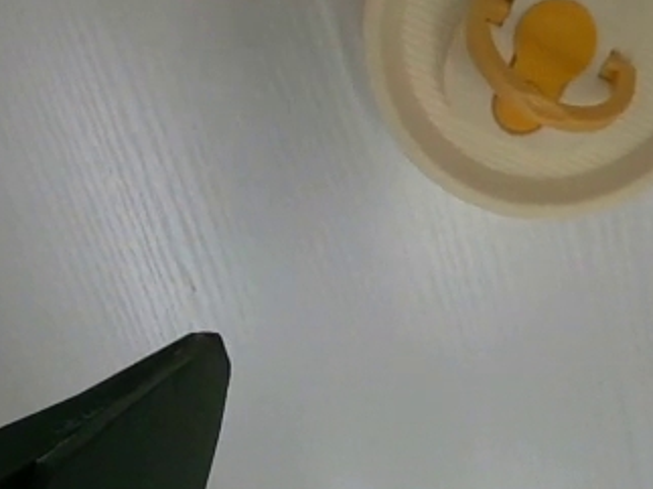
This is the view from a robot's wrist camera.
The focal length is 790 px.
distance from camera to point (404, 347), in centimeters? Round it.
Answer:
About 29 cm.
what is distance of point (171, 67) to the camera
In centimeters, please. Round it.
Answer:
The depth is 26 cm.
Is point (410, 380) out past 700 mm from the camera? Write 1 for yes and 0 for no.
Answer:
0
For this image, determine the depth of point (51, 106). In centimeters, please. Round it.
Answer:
It's roughly 27 cm from the lens.
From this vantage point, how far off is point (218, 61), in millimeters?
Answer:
I'd say 258 mm.
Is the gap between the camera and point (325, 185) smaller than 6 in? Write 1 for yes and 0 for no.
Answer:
0
